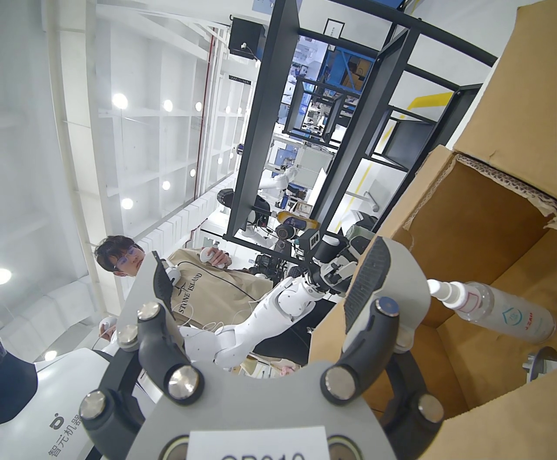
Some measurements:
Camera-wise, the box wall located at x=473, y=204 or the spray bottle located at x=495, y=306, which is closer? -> the spray bottle
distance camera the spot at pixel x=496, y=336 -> approx. 9.0 in
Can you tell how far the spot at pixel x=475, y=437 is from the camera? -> approx. 4.1 in
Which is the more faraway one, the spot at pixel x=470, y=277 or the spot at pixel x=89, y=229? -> the spot at pixel x=89, y=229
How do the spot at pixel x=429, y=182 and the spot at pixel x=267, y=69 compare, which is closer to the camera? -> the spot at pixel x=429, y=182
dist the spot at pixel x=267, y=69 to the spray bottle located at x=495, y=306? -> approx. 26.0 in
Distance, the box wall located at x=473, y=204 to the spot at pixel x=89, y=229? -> approx. 215.0 in
